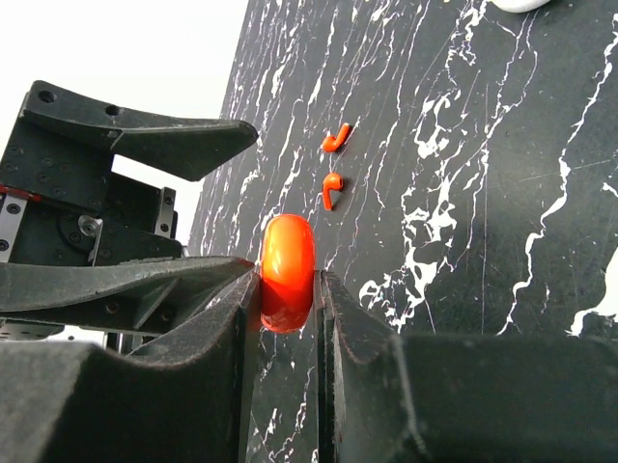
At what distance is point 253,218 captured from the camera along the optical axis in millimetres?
495

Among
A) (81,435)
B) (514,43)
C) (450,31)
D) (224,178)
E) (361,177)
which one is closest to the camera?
(81,435)

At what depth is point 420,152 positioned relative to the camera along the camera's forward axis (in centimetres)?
25.3

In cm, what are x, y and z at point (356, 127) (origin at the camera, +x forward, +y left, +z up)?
(32.2, -4.0, 9.1)

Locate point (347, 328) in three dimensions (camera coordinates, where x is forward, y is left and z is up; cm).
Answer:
(8.6, -0.8, -2.1)

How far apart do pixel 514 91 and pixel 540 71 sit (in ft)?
0.047

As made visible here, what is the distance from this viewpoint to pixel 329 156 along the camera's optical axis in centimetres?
35.5

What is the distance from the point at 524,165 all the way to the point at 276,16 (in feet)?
1.553

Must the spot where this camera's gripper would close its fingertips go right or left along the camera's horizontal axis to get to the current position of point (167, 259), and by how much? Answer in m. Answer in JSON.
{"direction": "left", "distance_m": 0.059}

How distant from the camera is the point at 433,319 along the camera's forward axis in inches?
8.79

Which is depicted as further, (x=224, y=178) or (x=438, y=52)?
(x=224, y=178)

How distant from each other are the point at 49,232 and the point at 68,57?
57.8 cm

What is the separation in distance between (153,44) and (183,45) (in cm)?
5.3

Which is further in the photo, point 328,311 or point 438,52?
point 438,52

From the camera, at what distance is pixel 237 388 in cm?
8.8

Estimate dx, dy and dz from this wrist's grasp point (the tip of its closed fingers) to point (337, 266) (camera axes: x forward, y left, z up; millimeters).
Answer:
(166, -31, -9)

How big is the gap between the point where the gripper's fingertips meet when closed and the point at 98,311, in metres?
0.109

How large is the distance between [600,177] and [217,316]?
0.167m

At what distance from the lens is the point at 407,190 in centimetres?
25.8

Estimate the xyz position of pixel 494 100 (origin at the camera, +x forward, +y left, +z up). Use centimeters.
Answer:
(21.0, -10.3, 7.5)

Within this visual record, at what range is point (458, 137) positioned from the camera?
22.8 cm

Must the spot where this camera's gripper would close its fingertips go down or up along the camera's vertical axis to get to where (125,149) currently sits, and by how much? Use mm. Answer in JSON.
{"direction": "up", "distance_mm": 67}

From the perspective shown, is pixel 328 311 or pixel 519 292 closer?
pixel 328 311

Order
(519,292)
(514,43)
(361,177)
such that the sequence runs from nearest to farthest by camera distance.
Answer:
(519,292)
(514,43)
(361,177)

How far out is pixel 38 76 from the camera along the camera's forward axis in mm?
621

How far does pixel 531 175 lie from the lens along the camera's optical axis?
0.185 metres

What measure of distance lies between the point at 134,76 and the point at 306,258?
2.244 ft
